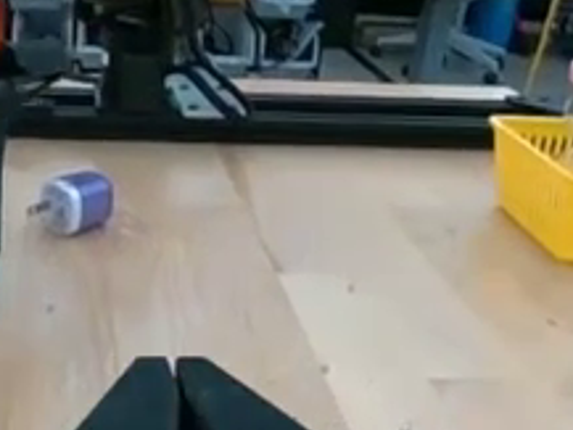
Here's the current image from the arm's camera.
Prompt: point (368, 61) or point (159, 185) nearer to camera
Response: point (159, 185)

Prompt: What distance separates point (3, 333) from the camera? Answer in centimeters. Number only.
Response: 38.8

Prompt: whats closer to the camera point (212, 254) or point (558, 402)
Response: point (558, 402)

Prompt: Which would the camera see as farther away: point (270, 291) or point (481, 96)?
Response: point (481, 96)

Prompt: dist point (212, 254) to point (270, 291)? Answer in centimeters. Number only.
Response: 4.9

